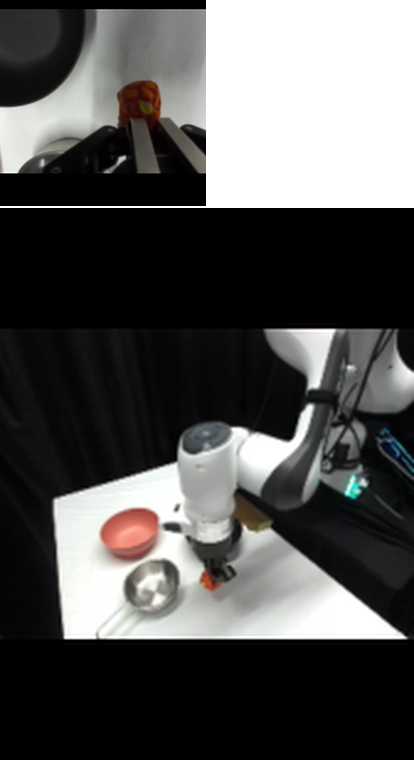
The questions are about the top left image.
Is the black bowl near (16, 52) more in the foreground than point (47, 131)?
Yep
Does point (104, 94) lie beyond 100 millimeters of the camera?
Yep
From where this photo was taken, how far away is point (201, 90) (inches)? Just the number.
7.8
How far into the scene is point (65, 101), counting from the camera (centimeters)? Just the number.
21.7
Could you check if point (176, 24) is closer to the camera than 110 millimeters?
Nope
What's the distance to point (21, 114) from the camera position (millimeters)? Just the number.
228
